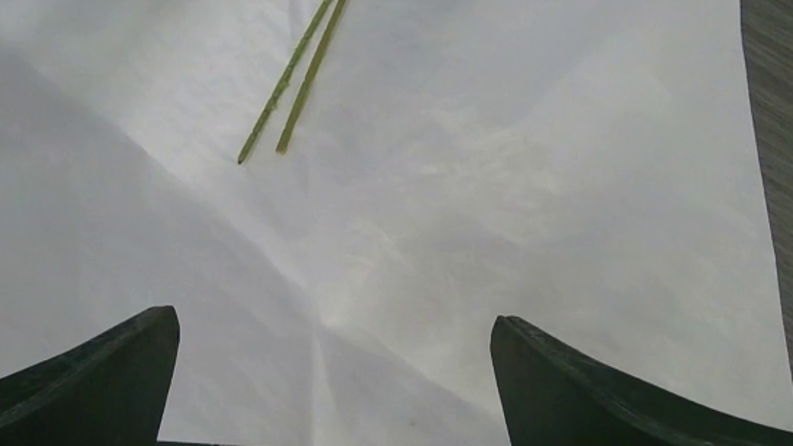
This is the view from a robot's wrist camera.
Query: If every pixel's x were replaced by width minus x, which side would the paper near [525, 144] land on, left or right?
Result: left
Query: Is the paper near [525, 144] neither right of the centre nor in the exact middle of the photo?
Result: no
